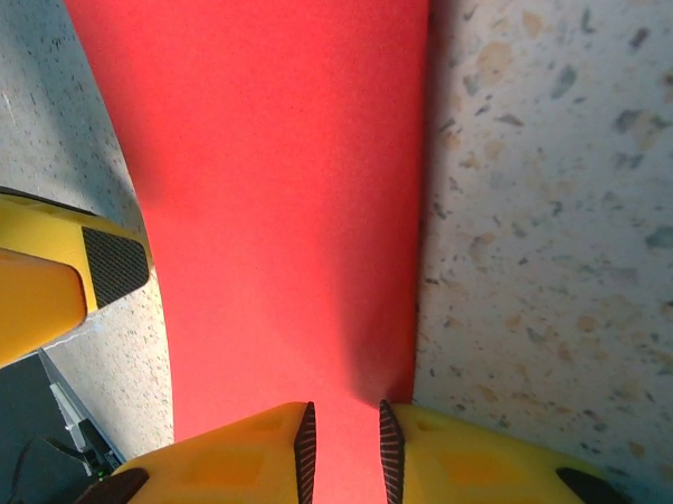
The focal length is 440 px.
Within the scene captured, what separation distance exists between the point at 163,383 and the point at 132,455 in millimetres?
193

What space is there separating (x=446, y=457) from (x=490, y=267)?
1.19 inches

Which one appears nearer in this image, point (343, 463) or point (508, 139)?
point (508, 139)

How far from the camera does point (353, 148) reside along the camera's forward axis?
0.070 meters

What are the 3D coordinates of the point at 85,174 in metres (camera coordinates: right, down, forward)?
(-0.108, -0.033, 0.189)

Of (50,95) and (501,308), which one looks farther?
(50,95)

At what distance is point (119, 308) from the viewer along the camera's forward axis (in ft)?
0.735

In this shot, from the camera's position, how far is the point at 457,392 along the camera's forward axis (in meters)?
0.076

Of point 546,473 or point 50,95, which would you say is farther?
point 50,95

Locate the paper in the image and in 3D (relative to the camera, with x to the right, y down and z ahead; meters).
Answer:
(275,189), at (-0.012, -0.012, 0.087)

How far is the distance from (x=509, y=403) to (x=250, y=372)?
0.076 meters

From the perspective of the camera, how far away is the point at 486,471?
64 millimetres

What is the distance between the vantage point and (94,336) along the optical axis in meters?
0.295

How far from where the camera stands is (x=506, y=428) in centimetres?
7.1

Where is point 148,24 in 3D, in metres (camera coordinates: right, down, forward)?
(-0.042, -0.050, 0.097)

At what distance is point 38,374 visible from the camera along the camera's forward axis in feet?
2.092

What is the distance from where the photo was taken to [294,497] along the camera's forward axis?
0.069 meters
